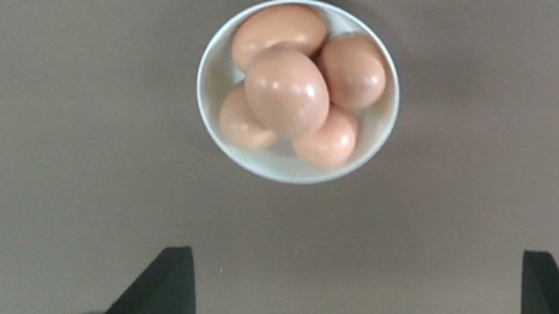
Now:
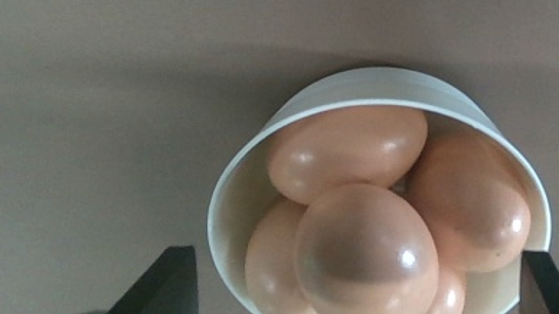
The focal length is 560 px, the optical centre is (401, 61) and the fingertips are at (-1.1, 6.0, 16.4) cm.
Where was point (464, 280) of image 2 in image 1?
[354, 123]
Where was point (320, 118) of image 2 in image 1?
[260, 17]
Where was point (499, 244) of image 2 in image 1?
[366, 89]
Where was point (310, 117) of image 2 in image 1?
[255, 17]
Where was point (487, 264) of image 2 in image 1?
[360, 102]
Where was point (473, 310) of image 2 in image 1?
[361, 147]
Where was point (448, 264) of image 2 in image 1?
[341, 110]
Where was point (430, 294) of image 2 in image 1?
[323, 112]
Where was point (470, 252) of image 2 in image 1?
[350, 96]
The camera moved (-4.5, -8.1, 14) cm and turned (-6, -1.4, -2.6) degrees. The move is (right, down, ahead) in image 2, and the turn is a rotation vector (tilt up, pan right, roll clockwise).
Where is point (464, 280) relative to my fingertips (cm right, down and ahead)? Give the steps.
Match in image 1: (354, 123)
Lens distortion: small
Corrected for the turn = (354, 123) rotated by (6, 1.4, 2.6) degrees = (367, 62)
Parallax in y = 62 - 280 = -218 px
Pixels from centre = 62 - 61 = 1 px
Depth = (focal length * move down - pixels from centre * move ahead) / parallax = (560 * (-8.1) - 1 * 14) / (-218) = (-4536 - 14) / (-218) = -4550 / (-218) = 20.9 cm
Right of the camera = (x - centre x) * depth / focal length = (464 - 401) * 20.9 / 560 = 2.4 cm
Down from the camera = (y - centre y) * depth / focal length = (280 - 61) * 20.9 / 560 = 8.2 cm
Offset = (right, down, depth) - fingertips = (2.4, 8.2, 20.9) - (-1.1, 6.0, 16.4) = (3.5, 2.2, 4.5) cm
Would the fingertips close on that exact spot? no
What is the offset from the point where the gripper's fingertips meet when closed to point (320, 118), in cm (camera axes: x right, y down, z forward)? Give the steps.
Match in image 1: (260, 17)
Lens distortion: small
Corrected for the turn = (260, 17) rotated by (6, 1.4, 2.6) degrees = (276, -48)
Parallax in y = -48 - 118 = -166 px
Pixels from centre = -48 - 61 = -109 px
Depth = (focal length * move down - pixels from centre * move ahead) / parallax = (560 * (-8.1) - (-109) * 14) / (-166) = (-4536 - (-1526)) / (-166) = -3010 / (-166) = 18.1 cm
Right of the camera = (x - centre x) * depth / focal length = (320 - 401) * 18.1 / 560 = -2.6 cm
Down from the camera = (y - centre y) * depth / focal length = (118 - 61) * 18.1 / 560 = 1.8 cm
Offset = (right, down, depth) - fingertips = (-2.6, 1.8, 18.1) - (-1.1, 6.0, 16.4) = (-1.5, -4.2, 1.7) cm
Would the fingertips close on that exact spot? no
